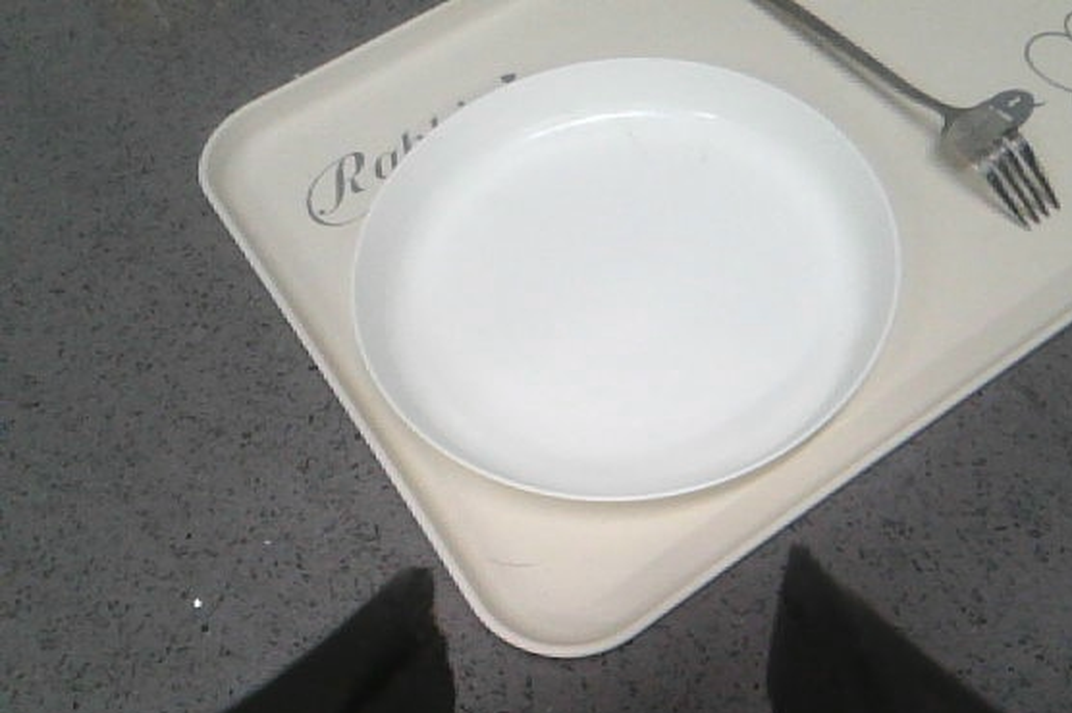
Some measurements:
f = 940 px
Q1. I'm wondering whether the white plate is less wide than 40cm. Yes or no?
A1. Yes

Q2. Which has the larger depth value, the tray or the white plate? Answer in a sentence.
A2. My answer is the white plate.

